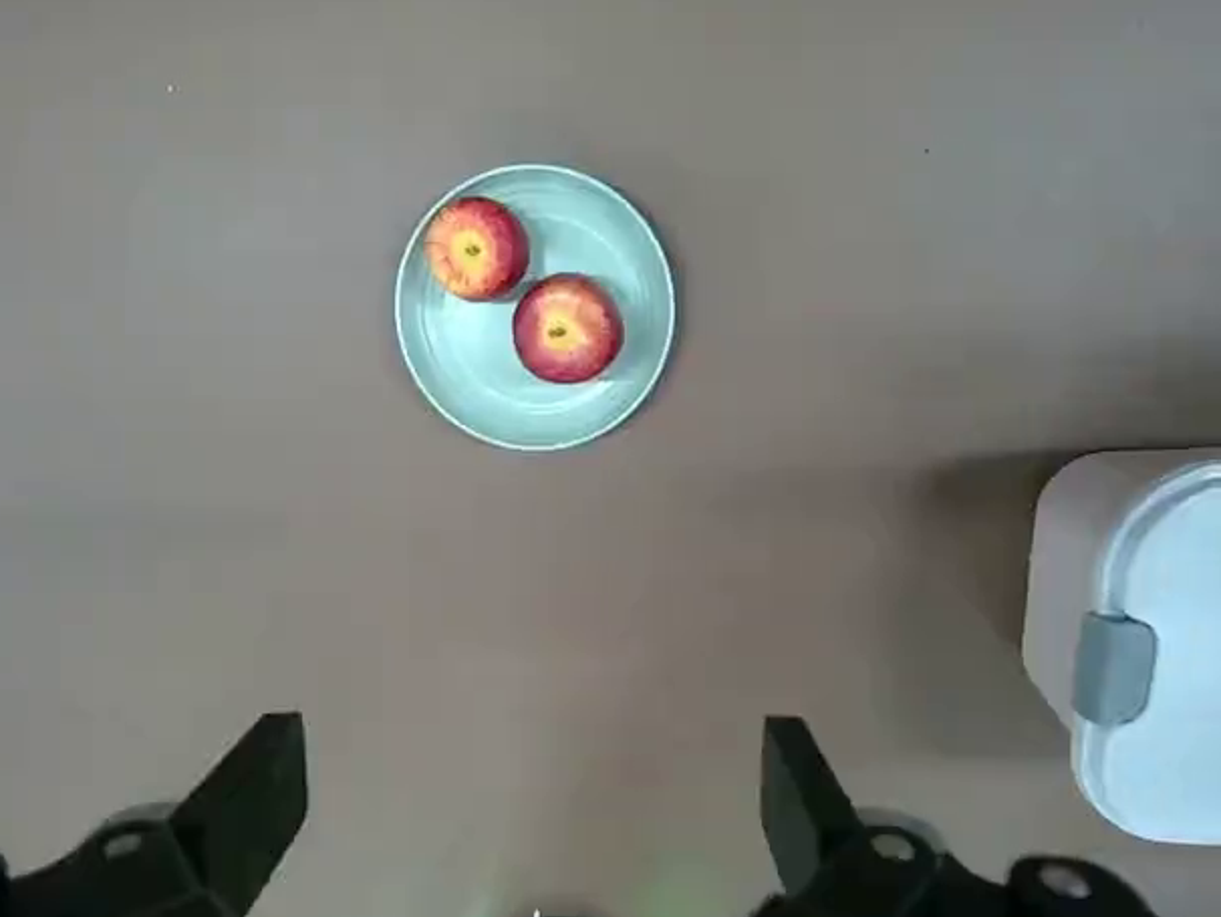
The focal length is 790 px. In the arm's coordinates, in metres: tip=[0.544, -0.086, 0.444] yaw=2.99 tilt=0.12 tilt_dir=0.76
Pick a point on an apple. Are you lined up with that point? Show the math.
Apple: pixel (569, 333)
Going straight down, the gripper lands at: (619, 418)
Error right in the picture ≈ -0.031 m
Error up in the picture ≈ 0.062 m
Picture right, in the arm's axes = (cos(yaw), sin(yaw)) = (cos(2.99), sin(2.99)) = (-0.989, 0.151)
Picture up, in the arm's axes = (-sin(yaw), cos(yaw)) = (-0.151, -0.989)
Move = error right * picture right + error up * picture up = -0.031 * (-0.989, 0.151) + 0.062 * (-0.151, -0.989) = (0.021, -0.066) m
Target = tip + move = (0.544, -0.086) + (0.021, -0.066) = (0.565, -0.152) m
Length of the move = sqrt(0.021^2 + (-0.066)^2) = 0.069 m
Lined up (within 0.02 m)? 0.069 >= 0.02, so no
